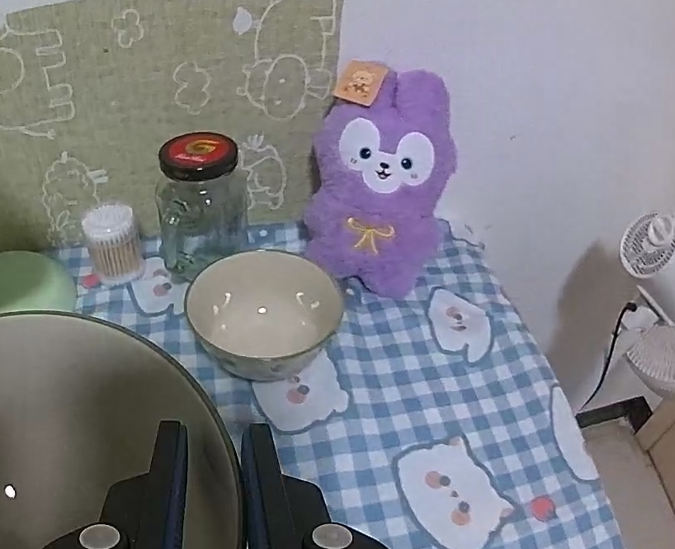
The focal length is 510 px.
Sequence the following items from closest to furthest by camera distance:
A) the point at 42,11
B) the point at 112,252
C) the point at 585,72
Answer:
the point at 42,11 < the point at 112,252 < the point at 585,72

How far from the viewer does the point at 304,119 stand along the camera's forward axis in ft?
1.661

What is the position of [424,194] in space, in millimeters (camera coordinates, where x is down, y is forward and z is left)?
(-74, 471, -83)

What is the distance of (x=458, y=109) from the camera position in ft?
1.784

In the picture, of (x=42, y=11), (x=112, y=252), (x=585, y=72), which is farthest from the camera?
(x=585, y=72)

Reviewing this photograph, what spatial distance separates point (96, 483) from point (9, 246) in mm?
481

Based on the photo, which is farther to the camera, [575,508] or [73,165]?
[73,165]

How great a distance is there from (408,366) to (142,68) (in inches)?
14.44

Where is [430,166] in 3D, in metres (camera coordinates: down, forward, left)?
(-0.100, 0.465, -0.089)

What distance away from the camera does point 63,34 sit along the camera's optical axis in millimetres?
376

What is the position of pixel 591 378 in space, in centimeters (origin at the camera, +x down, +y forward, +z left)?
(22.3, 107.3, -60.9)

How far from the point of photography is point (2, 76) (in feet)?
1.238

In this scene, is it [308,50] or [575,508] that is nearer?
[575,508]

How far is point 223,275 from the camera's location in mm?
426

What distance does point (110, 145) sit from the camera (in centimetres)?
46.3

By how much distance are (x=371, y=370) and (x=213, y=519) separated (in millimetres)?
341

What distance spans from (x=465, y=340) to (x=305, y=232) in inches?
8.52

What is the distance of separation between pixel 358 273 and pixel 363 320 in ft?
0.160

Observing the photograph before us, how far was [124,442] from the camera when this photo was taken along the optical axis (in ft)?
0.439

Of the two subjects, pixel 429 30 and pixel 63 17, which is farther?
pixel 429 30

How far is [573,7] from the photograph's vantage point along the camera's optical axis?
48.7 cm

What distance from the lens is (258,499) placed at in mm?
90

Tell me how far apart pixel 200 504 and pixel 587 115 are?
25.97 inches
